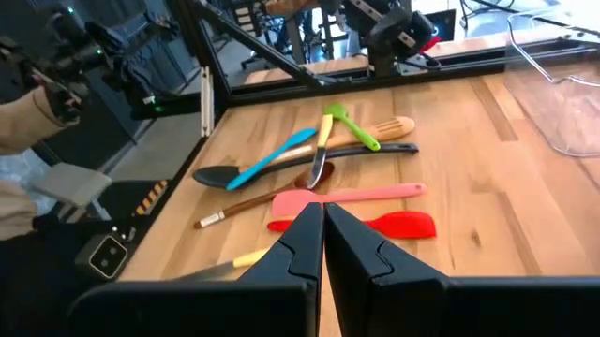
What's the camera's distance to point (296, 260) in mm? 65
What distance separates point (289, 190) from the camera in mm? 451
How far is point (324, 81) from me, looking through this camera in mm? 657
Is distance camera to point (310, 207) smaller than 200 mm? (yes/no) Yes
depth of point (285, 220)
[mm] 412
